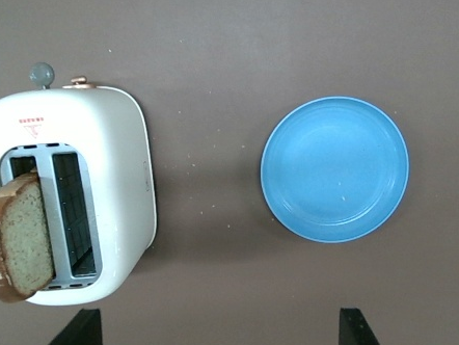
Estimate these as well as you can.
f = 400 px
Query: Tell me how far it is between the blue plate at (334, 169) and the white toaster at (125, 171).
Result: 27.9cm
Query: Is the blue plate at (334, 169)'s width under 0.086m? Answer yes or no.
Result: no
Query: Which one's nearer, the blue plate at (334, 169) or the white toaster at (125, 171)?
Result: The white toaster is nearer the lens.
